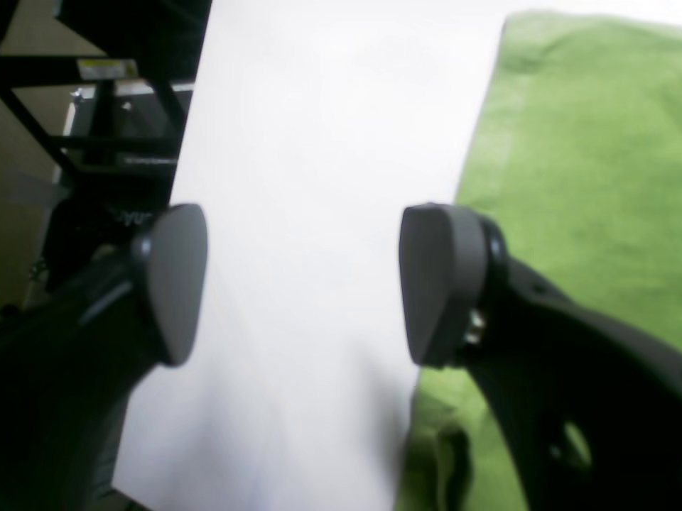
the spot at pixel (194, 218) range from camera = 99 mm
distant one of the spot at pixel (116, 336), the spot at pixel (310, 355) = The spot at pixel (310, 355)
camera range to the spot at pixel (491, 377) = 86 mm
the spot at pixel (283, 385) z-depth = 215 mm
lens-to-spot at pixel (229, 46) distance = 272 mm
